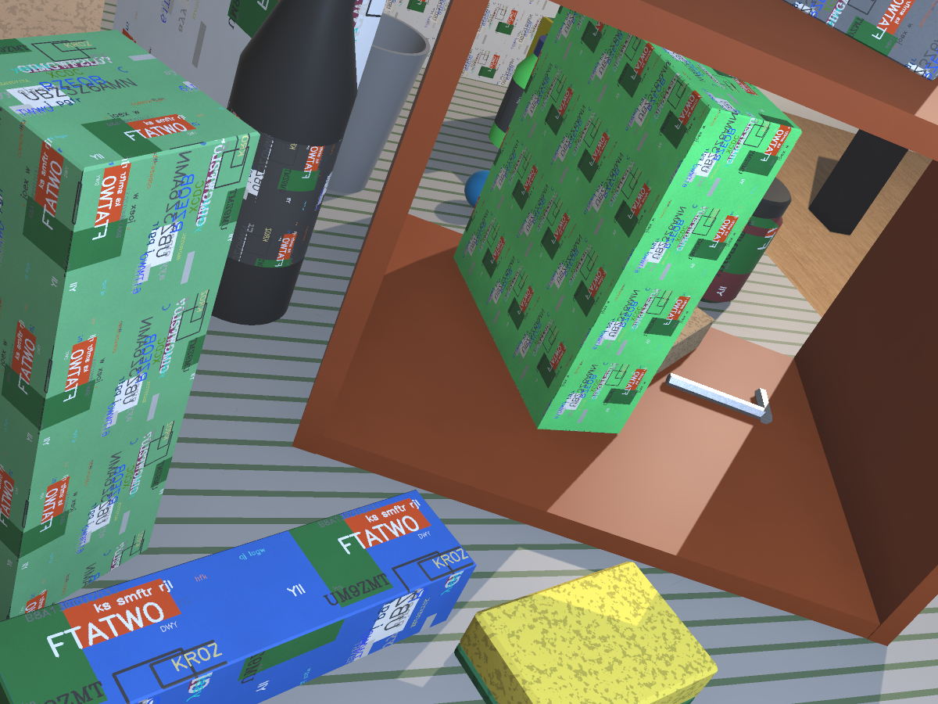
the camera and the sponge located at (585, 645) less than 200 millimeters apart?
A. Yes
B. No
B
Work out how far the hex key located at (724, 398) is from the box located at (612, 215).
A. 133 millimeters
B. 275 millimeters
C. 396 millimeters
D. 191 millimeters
D
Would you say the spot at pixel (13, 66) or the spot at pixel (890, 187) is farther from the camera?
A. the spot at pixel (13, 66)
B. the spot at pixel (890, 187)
B
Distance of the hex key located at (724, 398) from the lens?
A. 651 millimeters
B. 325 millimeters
A
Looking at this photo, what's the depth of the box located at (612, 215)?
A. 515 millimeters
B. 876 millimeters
A
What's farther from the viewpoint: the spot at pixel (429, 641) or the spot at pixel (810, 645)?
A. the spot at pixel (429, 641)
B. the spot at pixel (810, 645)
B
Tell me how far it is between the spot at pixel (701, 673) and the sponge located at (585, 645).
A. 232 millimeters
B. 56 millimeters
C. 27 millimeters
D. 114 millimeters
B
